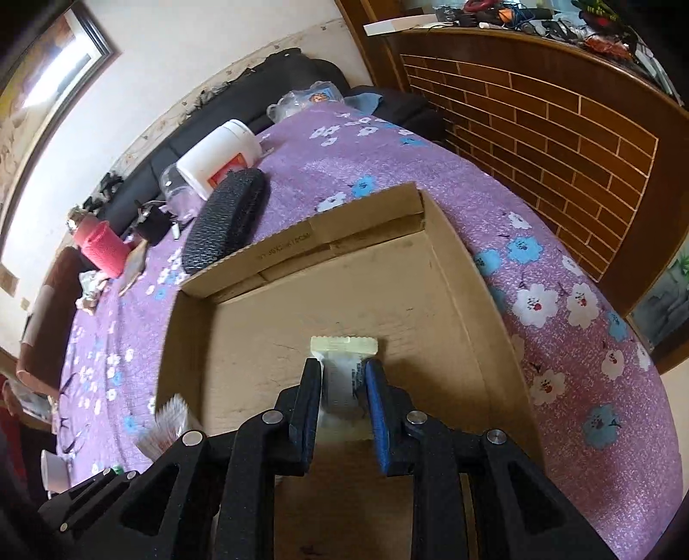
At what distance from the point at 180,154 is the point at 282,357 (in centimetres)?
136.1

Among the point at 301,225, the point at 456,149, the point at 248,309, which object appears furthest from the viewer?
the point at 456,149

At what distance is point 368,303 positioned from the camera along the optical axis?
16.3 centimetres

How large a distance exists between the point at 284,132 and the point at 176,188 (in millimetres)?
201

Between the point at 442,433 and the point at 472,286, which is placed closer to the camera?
the point at 442,433

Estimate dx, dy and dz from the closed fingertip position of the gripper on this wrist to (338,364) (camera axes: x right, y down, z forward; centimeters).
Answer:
(-0.2, -0.6, -1.2)

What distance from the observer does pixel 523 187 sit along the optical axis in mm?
624

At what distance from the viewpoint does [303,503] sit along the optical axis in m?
0.11

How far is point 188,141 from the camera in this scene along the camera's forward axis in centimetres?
99.0

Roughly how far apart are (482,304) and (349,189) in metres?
0.16

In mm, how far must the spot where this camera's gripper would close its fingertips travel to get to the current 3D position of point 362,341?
19

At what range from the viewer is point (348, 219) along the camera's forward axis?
164mm

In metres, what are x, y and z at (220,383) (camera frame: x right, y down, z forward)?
(-0.089, 0.063, 0.174)

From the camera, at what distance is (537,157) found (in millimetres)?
494

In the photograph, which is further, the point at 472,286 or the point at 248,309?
the point at 248,309

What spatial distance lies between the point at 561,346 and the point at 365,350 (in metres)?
0.10

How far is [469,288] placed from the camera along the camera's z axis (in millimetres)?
120

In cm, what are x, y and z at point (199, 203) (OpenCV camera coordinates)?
(-22.3, -14.9, 35.6)

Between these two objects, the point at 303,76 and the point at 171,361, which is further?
the point at 303,76

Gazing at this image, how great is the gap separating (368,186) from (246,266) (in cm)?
11.8

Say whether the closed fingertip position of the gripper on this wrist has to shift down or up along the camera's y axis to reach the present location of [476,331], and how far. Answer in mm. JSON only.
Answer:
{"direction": "up", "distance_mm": 19}

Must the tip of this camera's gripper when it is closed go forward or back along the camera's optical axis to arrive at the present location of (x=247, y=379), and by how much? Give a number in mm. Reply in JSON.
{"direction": "forward", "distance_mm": 38}

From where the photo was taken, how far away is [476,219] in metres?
0.15

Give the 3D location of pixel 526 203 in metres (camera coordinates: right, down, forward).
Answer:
(0.595, -0.302, 0.654)

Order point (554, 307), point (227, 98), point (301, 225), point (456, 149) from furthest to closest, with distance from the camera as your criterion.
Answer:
point (227, 98) → point (456, 149) → point (301, 225) → point (554, 307)

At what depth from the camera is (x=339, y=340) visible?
0.12 metres

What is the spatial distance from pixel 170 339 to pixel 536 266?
0.831 ft
